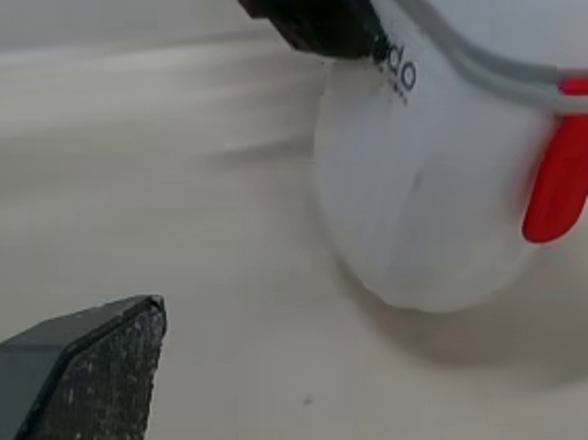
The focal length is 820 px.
- Could you estimate how far the red latch at pixel (564, 171) is from the camera (cm)?
- 16 centimetres from the camera.
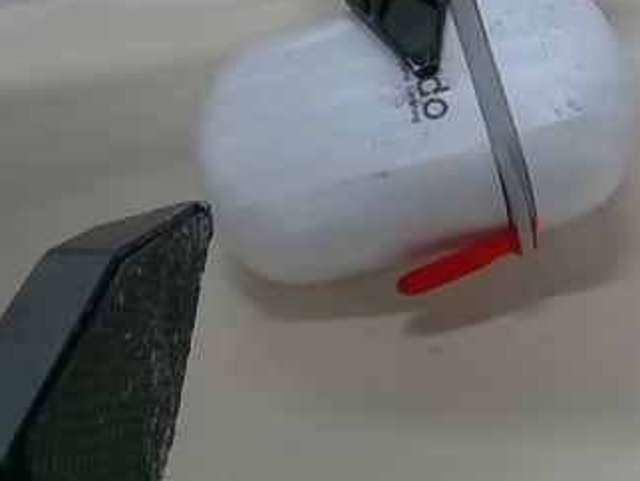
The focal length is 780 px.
- Could you estimate how far point (255, 189) is from the camera (cm)?
- 18 centimetres from the camera.
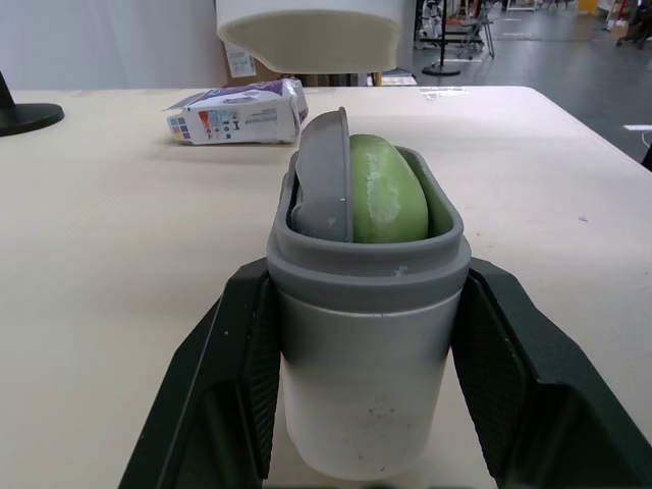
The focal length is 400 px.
- Could you estimate how far the lid at pixel (308, 31) is from the camera (cm)?
- 9 centimetres from the camera.
